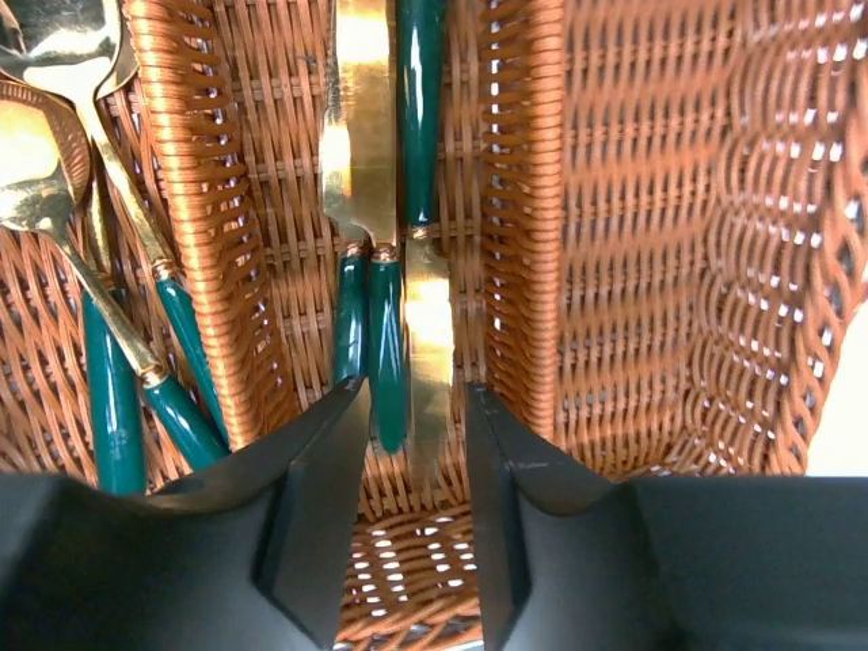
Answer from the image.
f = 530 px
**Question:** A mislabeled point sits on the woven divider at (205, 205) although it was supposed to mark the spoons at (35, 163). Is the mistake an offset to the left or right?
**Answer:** right

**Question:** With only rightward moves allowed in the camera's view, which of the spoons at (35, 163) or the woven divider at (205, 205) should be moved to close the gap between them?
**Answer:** the spoons

